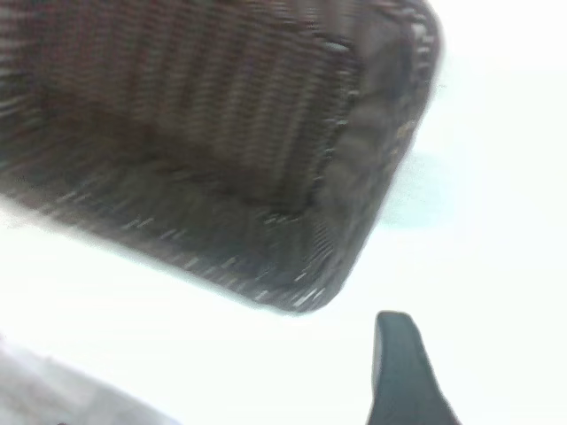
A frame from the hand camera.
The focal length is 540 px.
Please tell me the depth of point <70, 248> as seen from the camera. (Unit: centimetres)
44.6
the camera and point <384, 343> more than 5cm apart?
Yes.
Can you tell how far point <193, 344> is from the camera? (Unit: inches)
17.6
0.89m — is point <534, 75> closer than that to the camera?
Yes.
